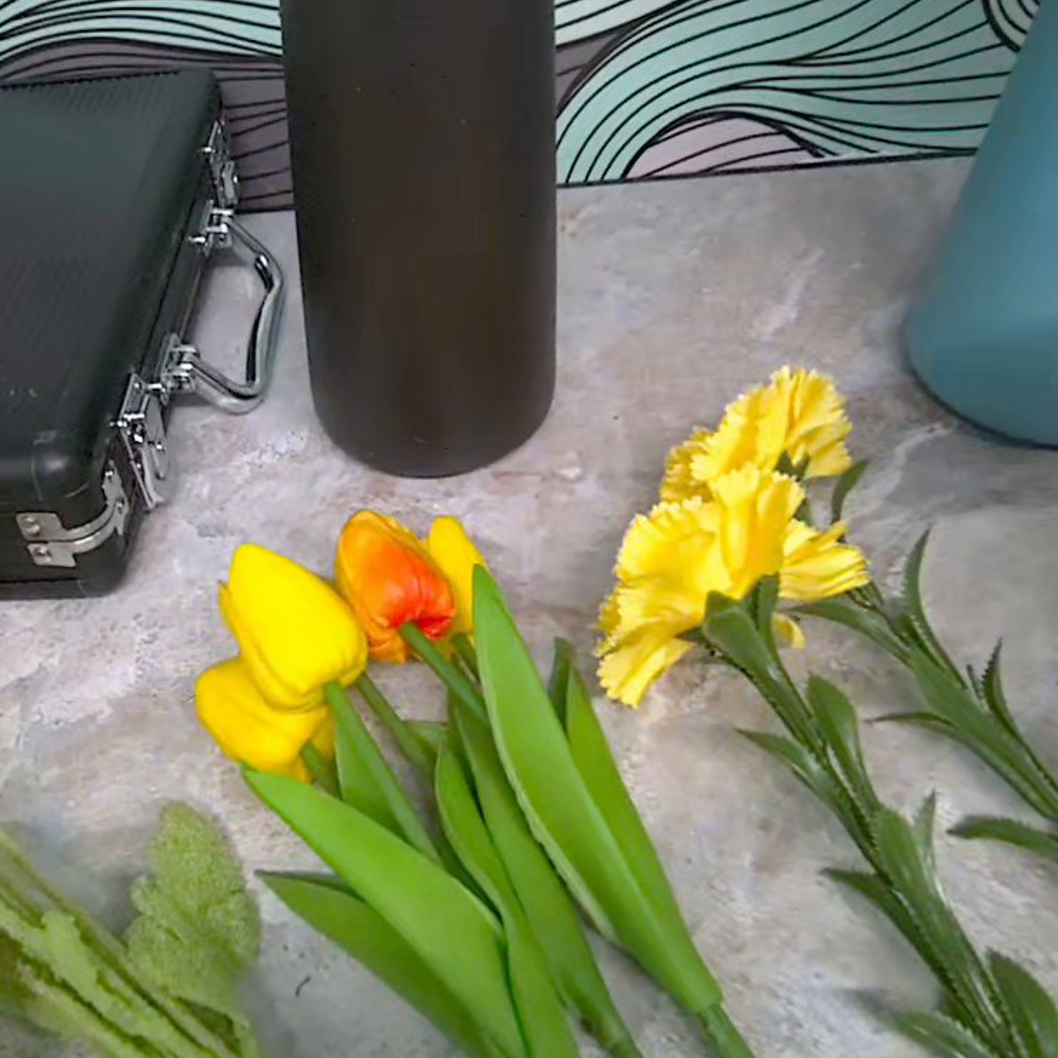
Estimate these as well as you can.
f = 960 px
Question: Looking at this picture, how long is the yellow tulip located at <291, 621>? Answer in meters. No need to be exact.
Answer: 0.04 m

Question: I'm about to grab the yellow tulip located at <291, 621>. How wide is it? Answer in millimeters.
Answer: 30 mm

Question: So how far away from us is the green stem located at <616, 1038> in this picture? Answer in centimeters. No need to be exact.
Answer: 23 cm

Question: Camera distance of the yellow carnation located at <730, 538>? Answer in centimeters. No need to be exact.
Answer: 28 cm

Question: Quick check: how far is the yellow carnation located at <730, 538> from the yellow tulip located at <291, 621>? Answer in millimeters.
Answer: 127 mm

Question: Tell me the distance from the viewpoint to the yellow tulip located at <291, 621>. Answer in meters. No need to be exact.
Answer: 0.26 m

